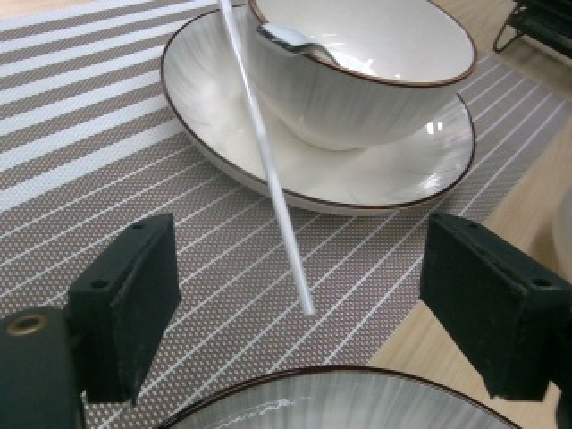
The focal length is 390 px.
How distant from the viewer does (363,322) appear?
17.3 cm

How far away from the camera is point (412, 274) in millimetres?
195

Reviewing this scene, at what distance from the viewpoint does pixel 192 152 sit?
209 millimetres

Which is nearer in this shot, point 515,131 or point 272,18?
point 272,18

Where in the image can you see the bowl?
[367, 68]

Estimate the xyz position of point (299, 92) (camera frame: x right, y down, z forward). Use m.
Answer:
(0.005, -0.053, 0.167)

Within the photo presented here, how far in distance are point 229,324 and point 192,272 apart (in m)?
0.028

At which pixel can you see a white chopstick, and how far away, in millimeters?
(269, 168), 163 millimeters

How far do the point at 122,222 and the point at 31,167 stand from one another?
5.5 centimetres

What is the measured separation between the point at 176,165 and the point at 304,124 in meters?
0.071

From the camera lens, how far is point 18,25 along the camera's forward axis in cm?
24.2

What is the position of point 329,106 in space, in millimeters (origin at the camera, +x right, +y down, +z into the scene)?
(18, -46, 167)

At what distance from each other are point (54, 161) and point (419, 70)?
0.655ft

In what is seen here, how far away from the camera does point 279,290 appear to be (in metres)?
0.172

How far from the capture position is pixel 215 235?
0.593ft

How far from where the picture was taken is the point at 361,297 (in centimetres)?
18.0

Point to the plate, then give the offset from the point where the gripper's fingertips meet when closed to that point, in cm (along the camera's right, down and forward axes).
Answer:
(383, 176), offset (5.2, -2.9, 10.8)

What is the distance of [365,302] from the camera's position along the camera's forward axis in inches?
7.04

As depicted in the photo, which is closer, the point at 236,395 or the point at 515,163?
the point at 236,395

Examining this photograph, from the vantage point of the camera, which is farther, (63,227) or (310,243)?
(310,243)

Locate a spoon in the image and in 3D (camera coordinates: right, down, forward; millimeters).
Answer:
(290,36), at (1, -62, 136)
